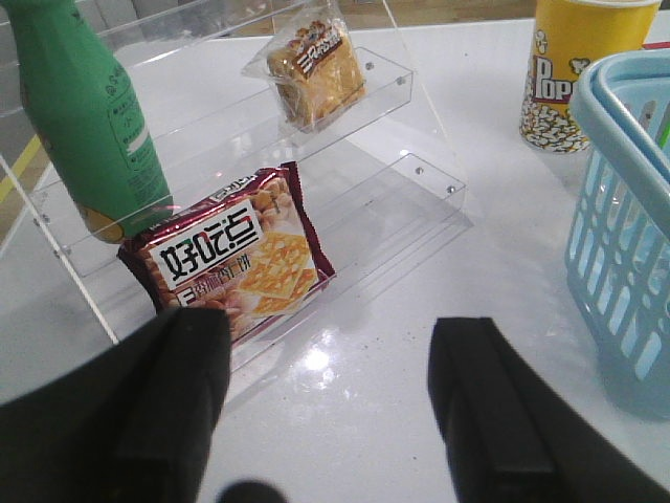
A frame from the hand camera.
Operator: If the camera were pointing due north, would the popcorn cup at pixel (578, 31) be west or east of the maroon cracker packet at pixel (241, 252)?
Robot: east
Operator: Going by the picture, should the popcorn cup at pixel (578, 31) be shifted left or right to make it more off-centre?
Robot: right
